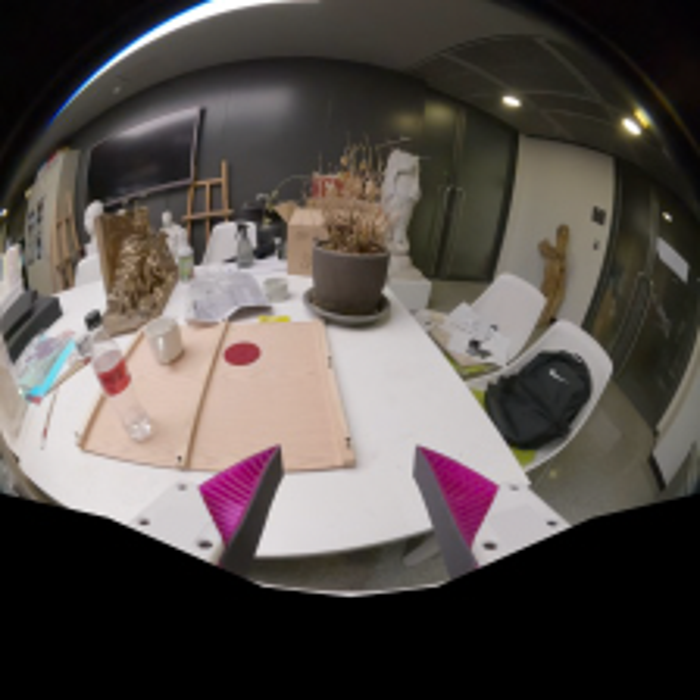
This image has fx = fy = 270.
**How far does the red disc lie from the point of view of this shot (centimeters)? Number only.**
60.9

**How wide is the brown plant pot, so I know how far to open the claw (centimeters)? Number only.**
19.1

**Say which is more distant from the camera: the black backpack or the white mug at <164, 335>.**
black backpack

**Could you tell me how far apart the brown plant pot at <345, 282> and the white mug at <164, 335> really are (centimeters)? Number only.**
47.3

